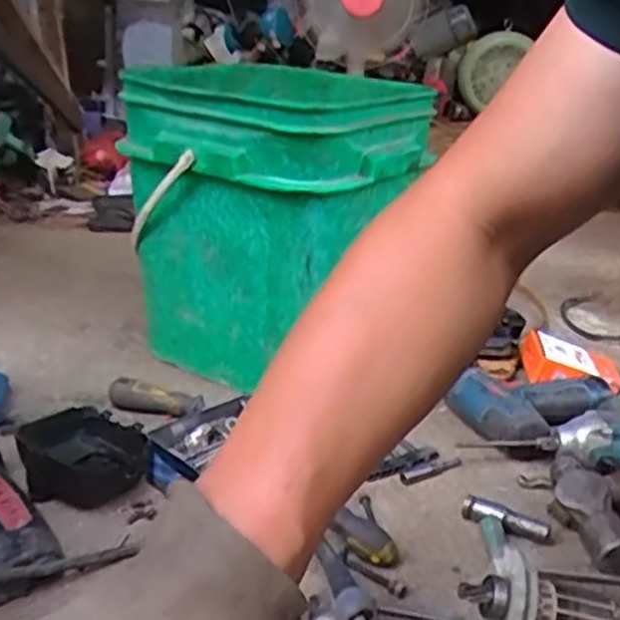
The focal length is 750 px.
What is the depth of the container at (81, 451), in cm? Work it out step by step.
Endpoints: (16, 444), (147, 444)
True span ≈ 12.3 cm
Span in pixels = 147 − 16 = 131 px
Depth = focal length × true span / span in pixels = 750 × 12.3 / 131 = 70.4 cm
